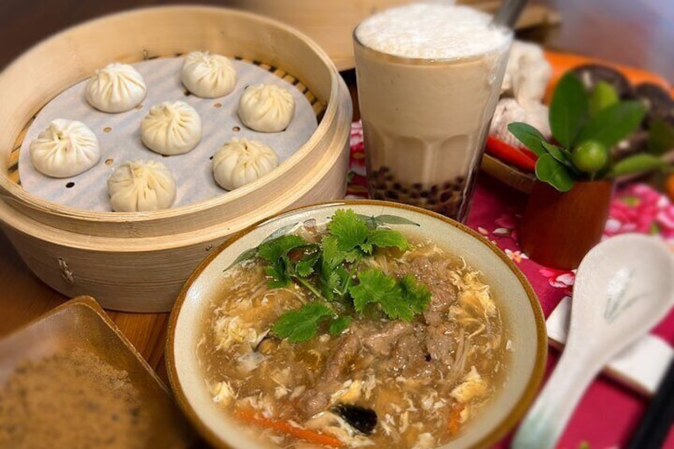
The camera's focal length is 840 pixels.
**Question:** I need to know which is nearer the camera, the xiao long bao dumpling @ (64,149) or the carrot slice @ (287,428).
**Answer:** The carrot slice is nearer the lens.

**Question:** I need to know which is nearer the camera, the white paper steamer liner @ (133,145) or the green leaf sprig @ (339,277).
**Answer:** The green leaf sprig is nearer the lens.

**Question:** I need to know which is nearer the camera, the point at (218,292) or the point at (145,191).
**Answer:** The point at (218,292) is nearer the lens.

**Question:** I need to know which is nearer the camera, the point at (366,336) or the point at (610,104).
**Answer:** The point at (610,104) is nearer the lens.

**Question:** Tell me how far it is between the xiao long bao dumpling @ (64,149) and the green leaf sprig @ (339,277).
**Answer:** Somewhere around 8.3 in.

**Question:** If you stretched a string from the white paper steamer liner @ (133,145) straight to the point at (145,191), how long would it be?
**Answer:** About 3.2 in apart.

